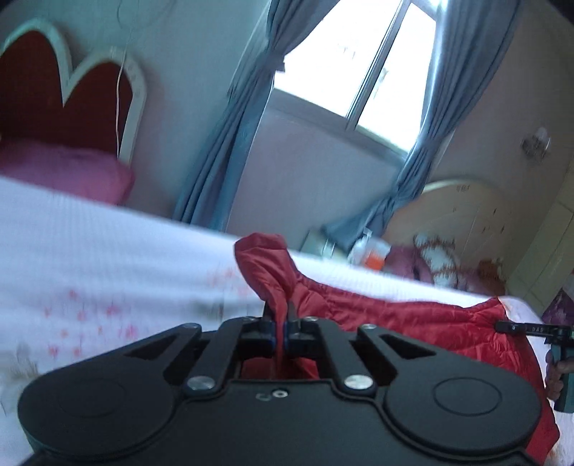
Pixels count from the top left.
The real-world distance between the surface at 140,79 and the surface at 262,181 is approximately 0.747 metres.
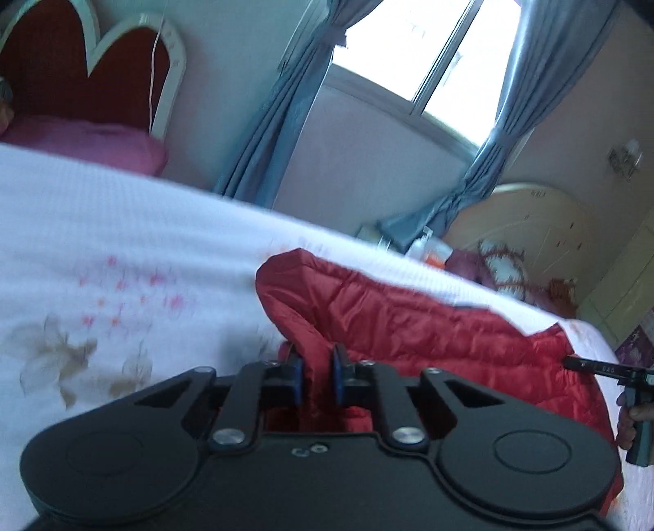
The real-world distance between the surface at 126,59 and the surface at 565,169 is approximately 2.229 metres.
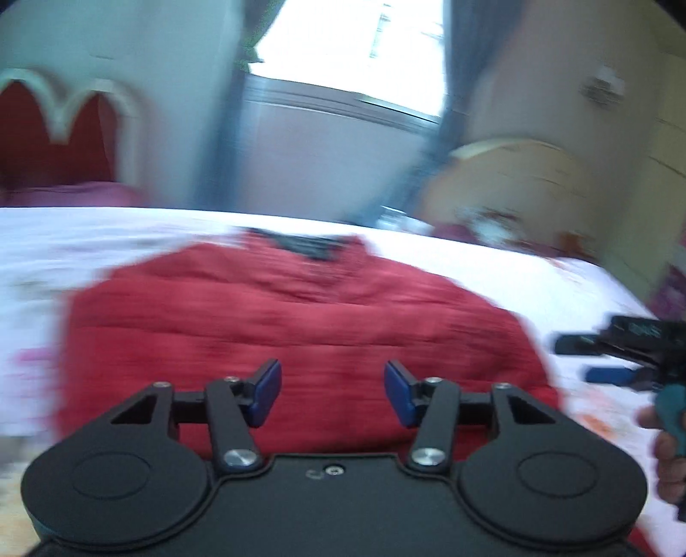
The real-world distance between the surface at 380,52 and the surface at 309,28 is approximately 0.338 metres.
